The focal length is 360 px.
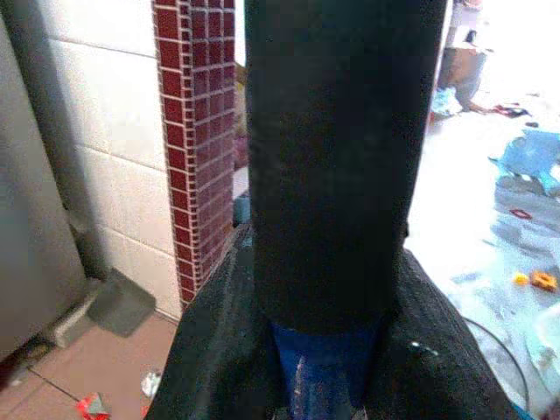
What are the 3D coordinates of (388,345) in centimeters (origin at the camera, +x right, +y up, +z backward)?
(1.8, -2.3, -6.0)

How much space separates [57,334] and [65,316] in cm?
4.7

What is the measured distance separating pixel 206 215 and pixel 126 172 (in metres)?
0.204

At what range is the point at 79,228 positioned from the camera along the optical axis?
0.955 meters

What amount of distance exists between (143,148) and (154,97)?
12.2cm

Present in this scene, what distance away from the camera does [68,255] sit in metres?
0.880

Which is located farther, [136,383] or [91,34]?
[136,383]

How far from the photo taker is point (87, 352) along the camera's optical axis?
89.6 cm

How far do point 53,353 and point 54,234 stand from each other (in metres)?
0.316

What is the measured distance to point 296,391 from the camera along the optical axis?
6.4 cm

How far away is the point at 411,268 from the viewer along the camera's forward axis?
0.230 ft

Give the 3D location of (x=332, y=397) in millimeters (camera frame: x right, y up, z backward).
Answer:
(10, -34, -64)

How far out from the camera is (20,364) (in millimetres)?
866

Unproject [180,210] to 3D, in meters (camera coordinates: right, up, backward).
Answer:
(-0.211, -0.007, -0.764)

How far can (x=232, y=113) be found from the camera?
0.771 meters

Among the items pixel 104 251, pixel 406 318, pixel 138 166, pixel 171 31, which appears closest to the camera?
pixel 406 318

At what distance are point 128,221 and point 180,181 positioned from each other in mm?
254

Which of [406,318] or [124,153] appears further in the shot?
[124,153]

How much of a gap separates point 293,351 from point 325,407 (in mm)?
14

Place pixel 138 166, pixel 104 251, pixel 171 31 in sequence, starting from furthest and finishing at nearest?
pixel 104 251
pixel 138 166
pixel 171 31

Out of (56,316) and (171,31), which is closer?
(171,31)

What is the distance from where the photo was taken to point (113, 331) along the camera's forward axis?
0.945 meters

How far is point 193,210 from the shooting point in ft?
2.477
